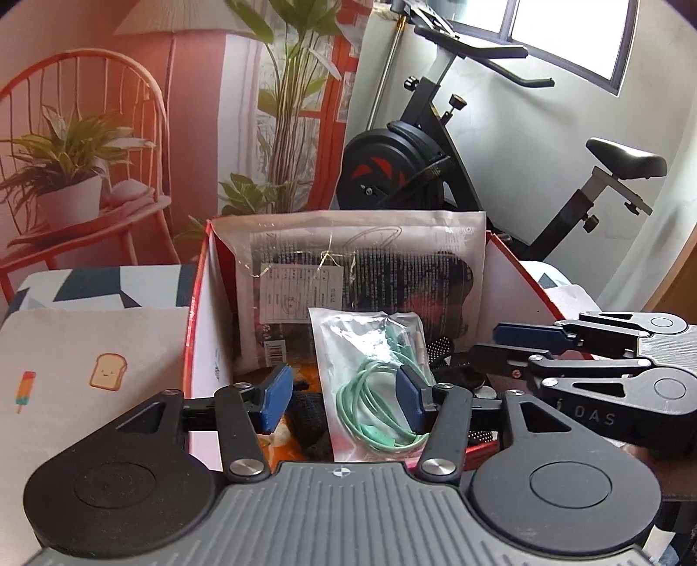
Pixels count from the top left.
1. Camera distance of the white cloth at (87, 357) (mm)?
Depth: 270mm.
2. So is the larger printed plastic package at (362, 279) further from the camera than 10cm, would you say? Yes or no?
yes
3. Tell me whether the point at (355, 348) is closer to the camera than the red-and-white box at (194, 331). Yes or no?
no
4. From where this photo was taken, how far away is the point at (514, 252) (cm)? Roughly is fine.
Roughly 90cm from the viewpoint.
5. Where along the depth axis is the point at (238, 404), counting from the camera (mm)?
About 89mm.
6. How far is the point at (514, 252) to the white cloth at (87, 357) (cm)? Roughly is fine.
Close to 104cm.
